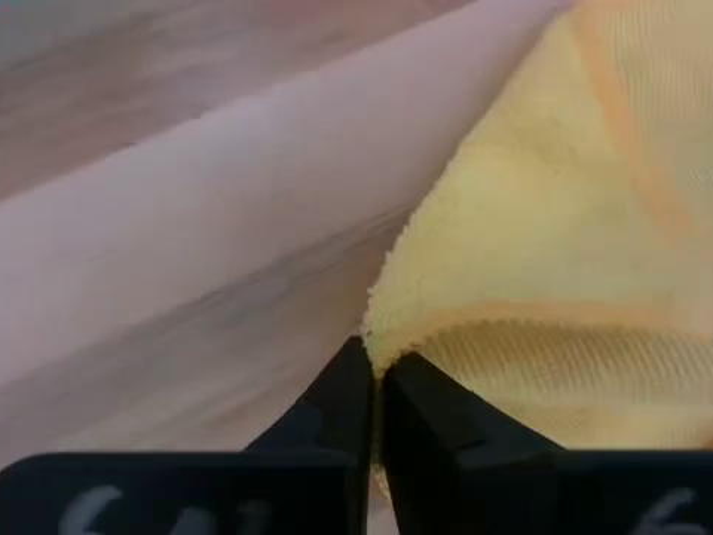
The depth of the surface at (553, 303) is 14.4cm.
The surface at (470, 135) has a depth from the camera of 13.8cm.
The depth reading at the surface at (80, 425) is 12.9cm.
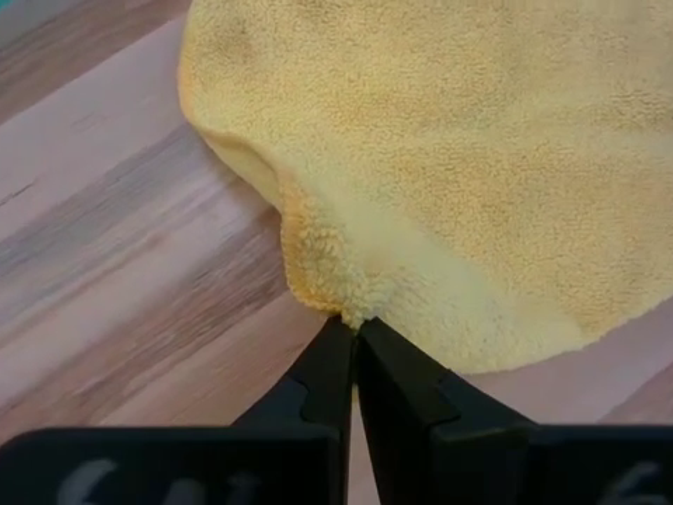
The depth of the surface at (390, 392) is 7.4cm.
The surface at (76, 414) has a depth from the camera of 18.2cm.
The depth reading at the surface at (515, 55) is 20.7cm.
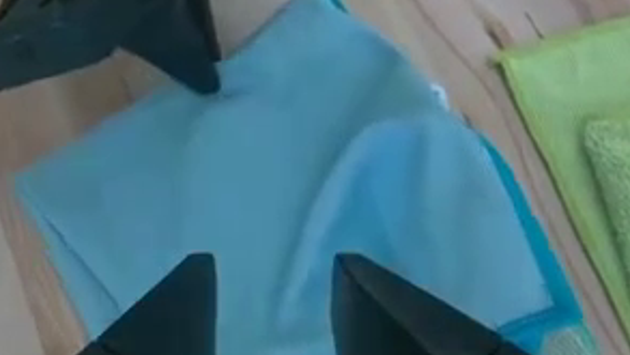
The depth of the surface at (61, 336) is 29.0cm.
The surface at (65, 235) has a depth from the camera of 30.1cm.
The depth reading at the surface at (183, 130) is 32.3cm.
